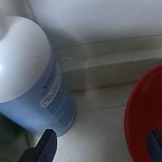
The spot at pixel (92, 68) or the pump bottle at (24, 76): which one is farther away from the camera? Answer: the spot at pixel (92, 68)
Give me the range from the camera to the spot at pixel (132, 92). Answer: 12.8 cm
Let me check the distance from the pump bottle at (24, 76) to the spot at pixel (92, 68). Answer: 10.0 cm
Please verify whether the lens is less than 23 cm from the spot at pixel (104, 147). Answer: yes
